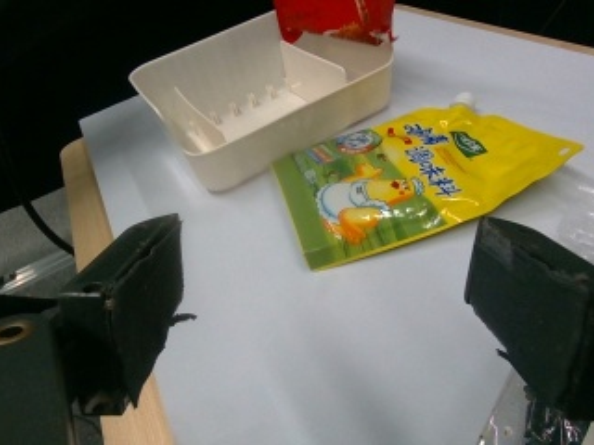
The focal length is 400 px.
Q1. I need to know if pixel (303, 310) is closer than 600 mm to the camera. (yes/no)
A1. Yes.

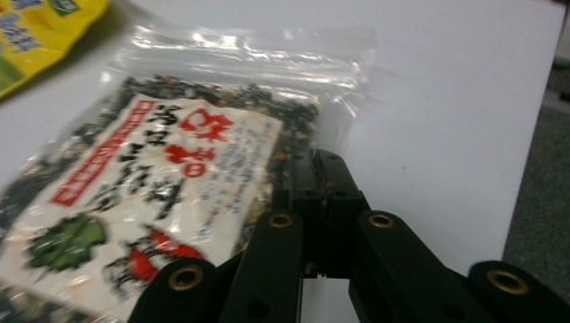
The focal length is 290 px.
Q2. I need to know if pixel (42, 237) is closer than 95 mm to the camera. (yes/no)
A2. No.

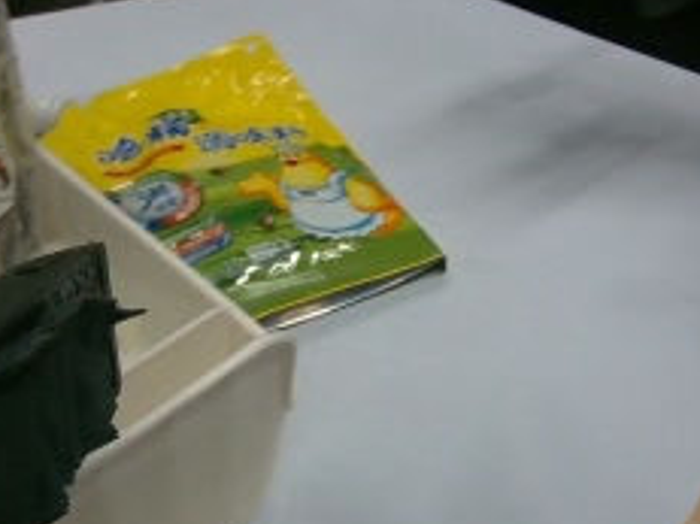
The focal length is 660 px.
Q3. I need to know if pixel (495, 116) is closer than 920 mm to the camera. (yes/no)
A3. Yes.

